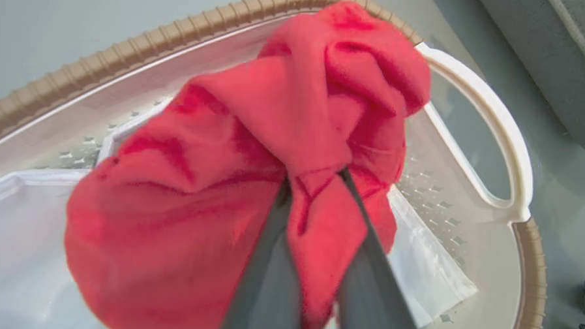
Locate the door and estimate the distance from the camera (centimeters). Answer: This photo doesn't show any door.
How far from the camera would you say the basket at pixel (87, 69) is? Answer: about 12.1 cm
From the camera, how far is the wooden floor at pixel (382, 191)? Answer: This image doesn't seem to have a wooden floor in it.
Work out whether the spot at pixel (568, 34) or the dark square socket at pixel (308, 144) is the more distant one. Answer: I can't tell, because I don't see any dark square socket.
